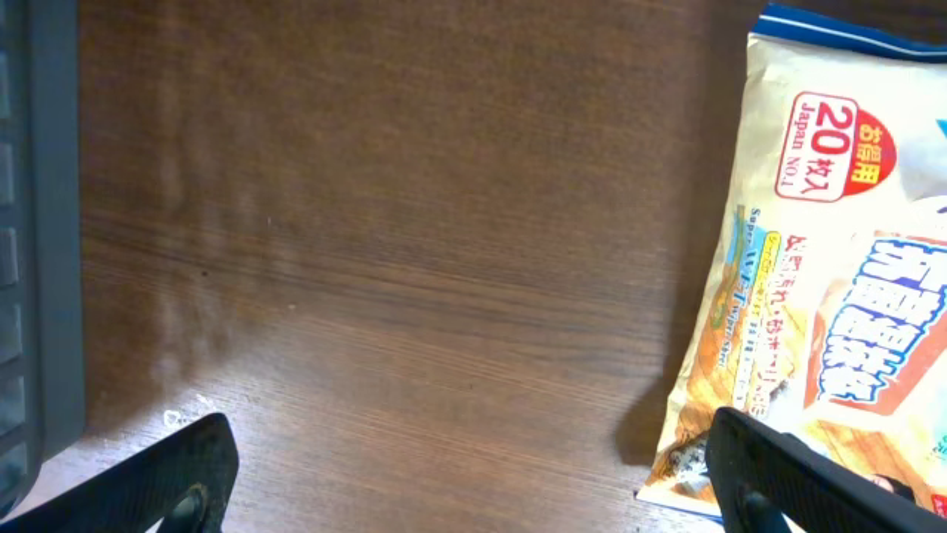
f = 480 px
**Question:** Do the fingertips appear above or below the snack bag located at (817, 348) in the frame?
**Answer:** below

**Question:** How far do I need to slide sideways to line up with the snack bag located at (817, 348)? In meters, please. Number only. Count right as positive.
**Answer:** 0.140

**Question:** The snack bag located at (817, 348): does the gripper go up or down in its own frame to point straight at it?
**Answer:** down

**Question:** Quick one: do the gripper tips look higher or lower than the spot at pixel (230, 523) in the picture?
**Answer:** higher

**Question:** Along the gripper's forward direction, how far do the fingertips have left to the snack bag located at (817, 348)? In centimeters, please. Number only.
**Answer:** 8.9

